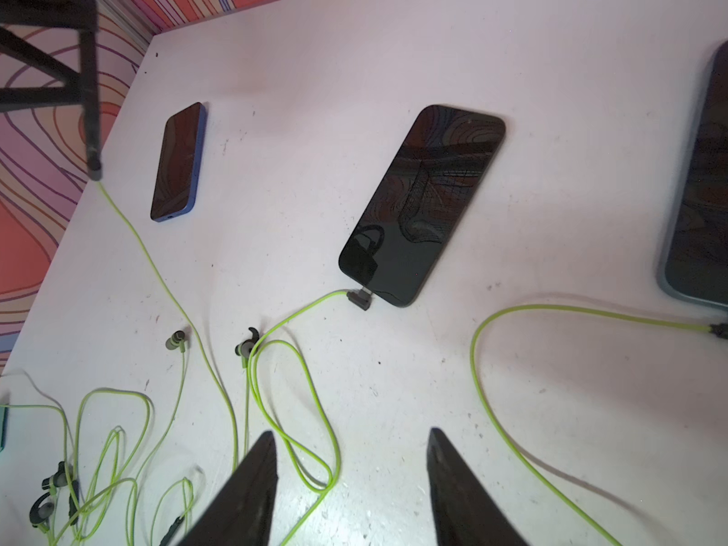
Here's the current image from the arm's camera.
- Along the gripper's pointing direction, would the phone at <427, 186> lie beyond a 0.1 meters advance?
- yes
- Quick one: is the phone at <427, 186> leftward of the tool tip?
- no
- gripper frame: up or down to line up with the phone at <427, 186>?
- up
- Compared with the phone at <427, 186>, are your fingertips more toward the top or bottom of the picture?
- bottom
